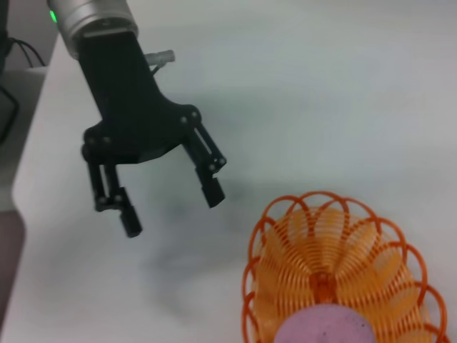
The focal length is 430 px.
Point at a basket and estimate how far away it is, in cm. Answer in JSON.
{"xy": [335, 265], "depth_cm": 33.0}
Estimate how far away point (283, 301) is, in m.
0.310
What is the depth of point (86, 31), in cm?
30.9
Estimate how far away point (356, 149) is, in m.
0.428
